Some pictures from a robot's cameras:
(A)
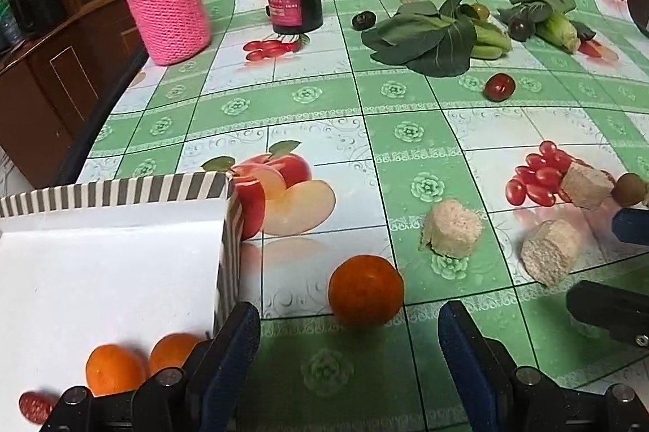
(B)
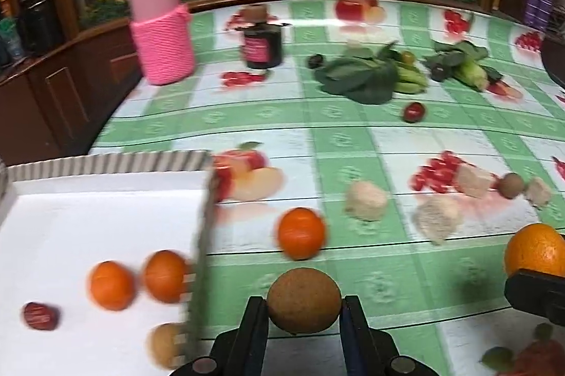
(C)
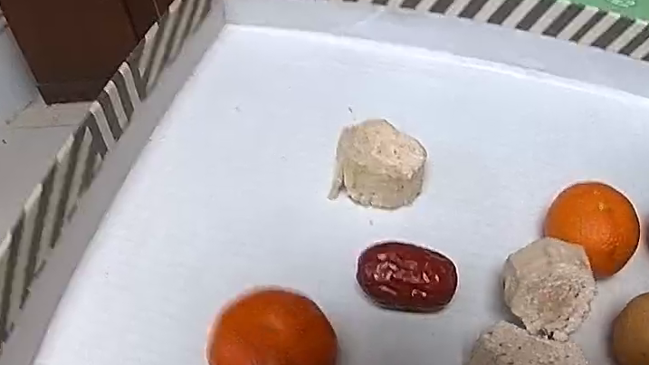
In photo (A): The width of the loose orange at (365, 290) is 3.2 cm.
